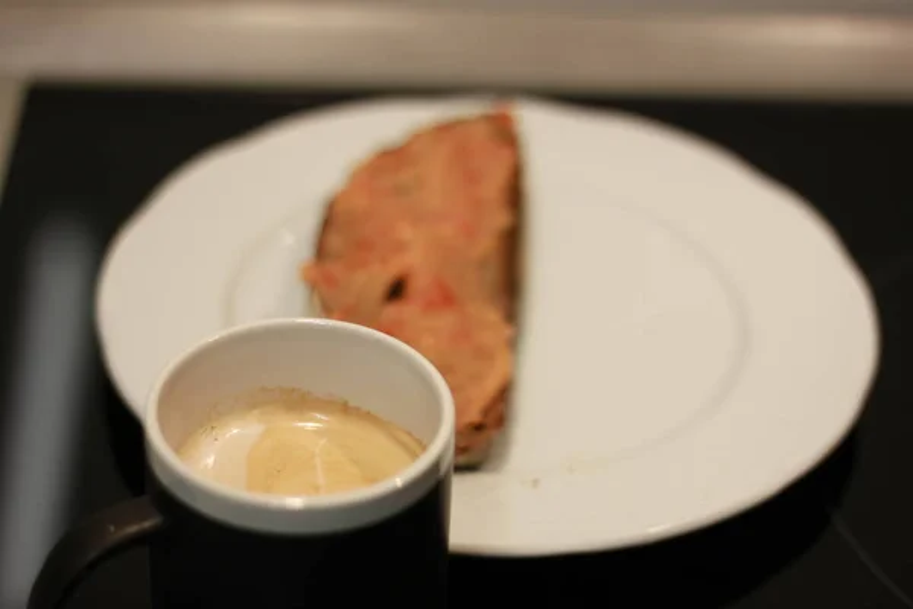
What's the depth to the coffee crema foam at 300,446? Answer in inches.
roughly 16 in
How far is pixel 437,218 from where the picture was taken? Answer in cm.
roughly 58 cm
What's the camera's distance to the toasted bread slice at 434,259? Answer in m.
roughly 0.55 m
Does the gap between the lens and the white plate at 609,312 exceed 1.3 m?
no
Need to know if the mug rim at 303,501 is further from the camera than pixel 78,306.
no
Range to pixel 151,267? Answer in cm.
roughly 57 cm
